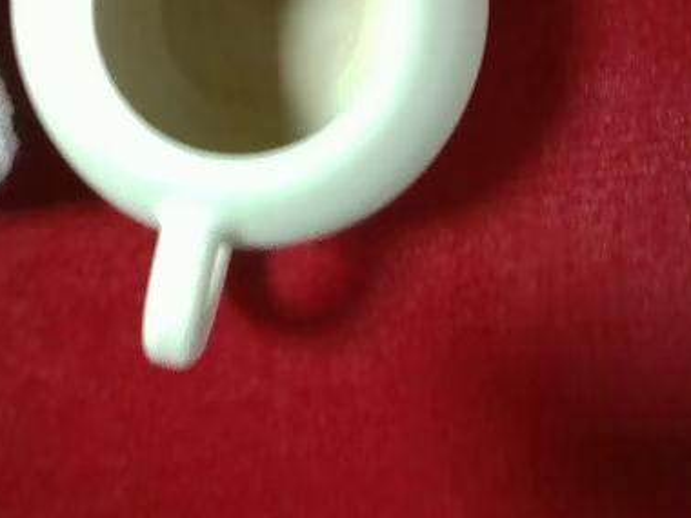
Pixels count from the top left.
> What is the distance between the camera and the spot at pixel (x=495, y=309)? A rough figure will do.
10 inches.
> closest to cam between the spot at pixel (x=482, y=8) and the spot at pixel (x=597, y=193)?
The spot at pixel (x=482, y=8).
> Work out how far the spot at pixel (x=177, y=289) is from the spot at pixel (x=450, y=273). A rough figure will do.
3 inches.
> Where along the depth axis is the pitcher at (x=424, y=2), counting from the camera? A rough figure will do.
7 inches.
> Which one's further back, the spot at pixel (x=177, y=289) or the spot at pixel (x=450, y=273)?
The spot at pixel (x=450, y=273).
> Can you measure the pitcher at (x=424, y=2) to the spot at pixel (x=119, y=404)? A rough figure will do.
5 inches.
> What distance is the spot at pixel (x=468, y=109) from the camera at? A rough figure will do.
9 inches.
